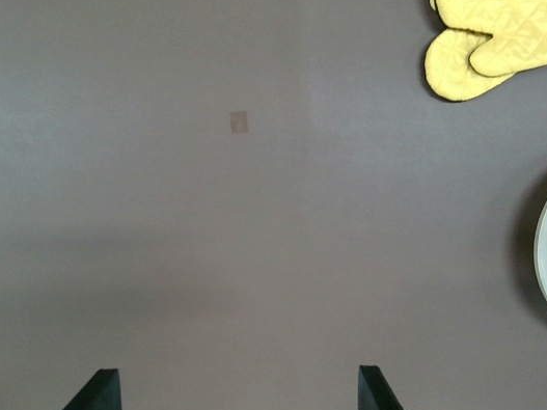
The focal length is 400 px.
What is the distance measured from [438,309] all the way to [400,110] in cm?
30.3

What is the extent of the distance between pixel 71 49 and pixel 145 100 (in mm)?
122

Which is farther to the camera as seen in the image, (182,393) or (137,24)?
(182,393)

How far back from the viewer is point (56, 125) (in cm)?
56.1

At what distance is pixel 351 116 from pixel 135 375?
1.635ft

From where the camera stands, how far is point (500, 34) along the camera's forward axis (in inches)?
21.82

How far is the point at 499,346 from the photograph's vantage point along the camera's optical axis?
0.615 metres

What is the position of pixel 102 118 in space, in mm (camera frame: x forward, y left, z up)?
(563, 240, 121)

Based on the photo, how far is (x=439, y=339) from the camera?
0.609m

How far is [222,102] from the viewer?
570mm

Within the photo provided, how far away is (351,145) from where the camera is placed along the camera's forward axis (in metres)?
0.582

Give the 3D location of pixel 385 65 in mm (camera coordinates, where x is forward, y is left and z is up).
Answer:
(577, -158, 196)

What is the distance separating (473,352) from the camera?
0.613 m

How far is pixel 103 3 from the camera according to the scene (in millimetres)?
553

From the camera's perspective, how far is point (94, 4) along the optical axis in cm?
55.2

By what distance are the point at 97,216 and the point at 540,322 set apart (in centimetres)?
68.7

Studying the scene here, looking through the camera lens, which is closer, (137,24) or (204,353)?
(137,24)

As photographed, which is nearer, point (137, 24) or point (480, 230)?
point (137, 24)

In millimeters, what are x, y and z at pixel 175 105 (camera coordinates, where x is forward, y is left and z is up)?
(567, 137, 139)

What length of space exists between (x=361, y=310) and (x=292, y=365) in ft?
0.442

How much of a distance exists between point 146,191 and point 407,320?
431mm
